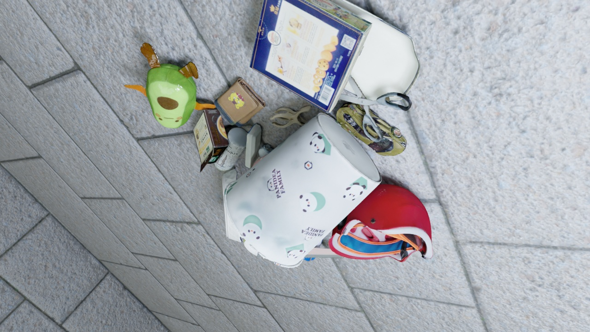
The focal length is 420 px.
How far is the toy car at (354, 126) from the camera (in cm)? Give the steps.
Opposite edges: (341, 106), (402, 152)
True span ≈ 15.4 cm
Span in pixels = √((402 − 341)² + (152 − 106)²) = 76 px
Distance from the camera = focal length × true span ÷ span in pixels = 420 × 15.4 ÷ 76 = 85.1 cm
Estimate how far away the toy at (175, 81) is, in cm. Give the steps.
Opposite edges: (144, 42), (206, 109)
True span ≈ 22.4 cm
Span in pixels = √((206 − 144)² + (109 − 42)²) = 91 px
Distance from the camera = focal length × true span ÷ span in pixels = 420 × 22.4 ÷ 91 = 103.4 cm
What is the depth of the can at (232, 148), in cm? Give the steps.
Opposite edges: (241, 128), (222, 171)
True span ≈ 12.5 cm
Span in pixels = √((241 − 222)² + (171 − 128)²) = 47 px
Distance from the camera = focal length × true span ÷ span in pixels = 420 × 12.5 ÷ 47 = 111.7 cm
